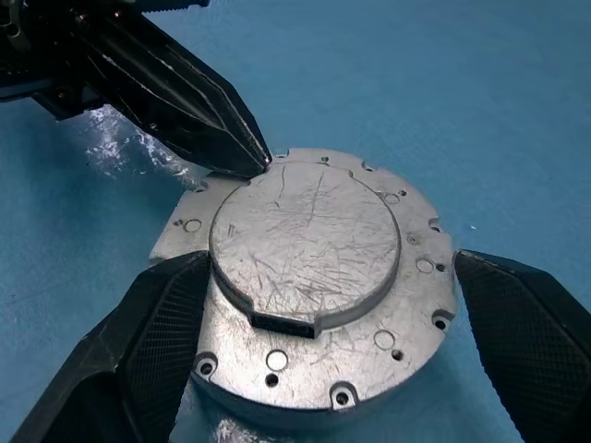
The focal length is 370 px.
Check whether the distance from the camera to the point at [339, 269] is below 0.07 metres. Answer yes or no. no
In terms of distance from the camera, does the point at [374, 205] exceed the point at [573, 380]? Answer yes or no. yes
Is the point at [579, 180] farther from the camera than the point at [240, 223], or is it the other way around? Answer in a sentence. Of the point at [579, 180] and the point at [240, 223], the camera is farther from the point at [579, 180].
